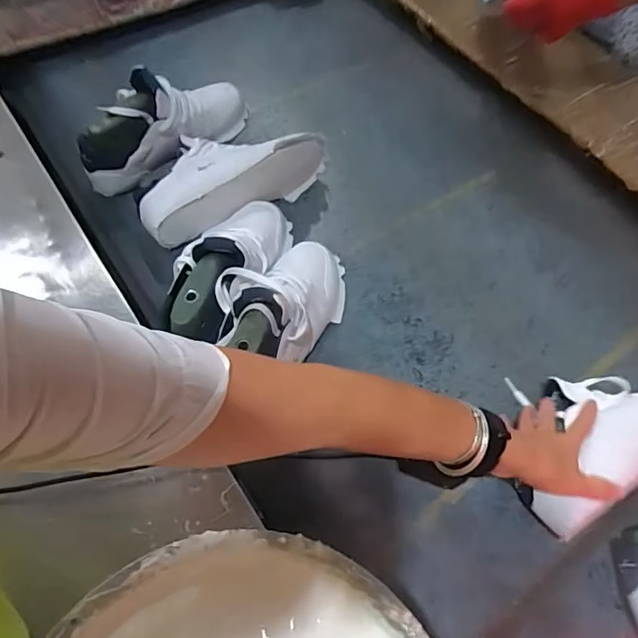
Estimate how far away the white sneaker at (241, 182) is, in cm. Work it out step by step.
Edges: (138, 209), (322, 136)
Real span across the view ≈ 28.4 cm
Span in pixels = √((322 - 138)² + (209 - 136)²) = 198 px
Focal length ≈ 480 px
Distance from the camera = focal length × real span / span in pixels = 480 × 28.4 / 198 = 68.8 cm
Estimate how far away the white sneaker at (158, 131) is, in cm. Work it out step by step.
Edges: (81, 163), (235, 86)
Real span across the view ≈ 25.1 cm
Span in pixels = √((235 - 81)² + (163 - 86)²) = 172 px
Distance from the camera = focal length × real span / span in pixels = 480 × 25.1 / 172 = 70.0 cm
